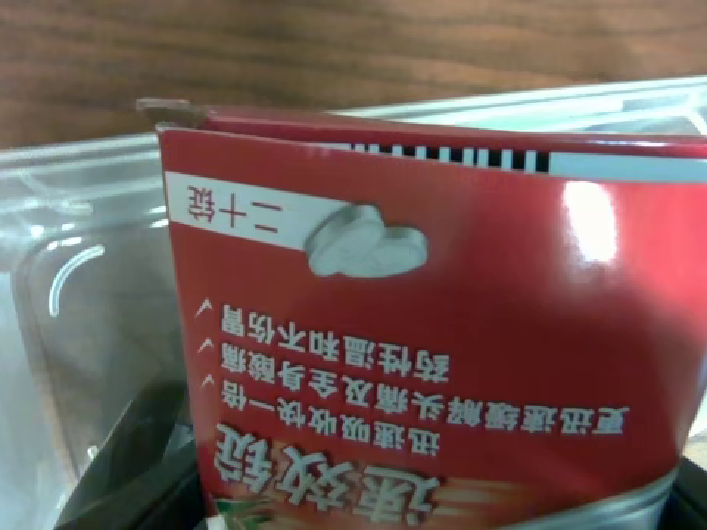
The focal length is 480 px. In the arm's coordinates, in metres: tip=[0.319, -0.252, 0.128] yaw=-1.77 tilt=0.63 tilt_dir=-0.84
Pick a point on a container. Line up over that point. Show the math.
Container: pixel (59, 333)
Going straight down, the gripper lands at: (407, 435)
Error right in the image: about -0.088 m
Error up in the image: about 0.009 m
Image right, in the arm's axes = (cos(yaw), sin(yaw)) = (cos(-1.77), sin(-1.77)) = (-0.198, -0.980)
Image up, in the arm's axes = (-sin(yaw), cos(yaw)) = (0.980, -0.198)
Move = error right * image right + error up * image up = -0.088 * (-0.198, -0.980) + 0.009 * (0.980, -0.198) = (0.026, 0.084) m
Goal = tip + move = (0.319, -0.252) + (0.026, 0.084) = (0.345, -0.168) m
Length of the move = sqrt(0.026^2 + 0.084^2) = 0.088 m
Lined up before moving (within 0.02 m)? 0.088 >= 0.02, so no
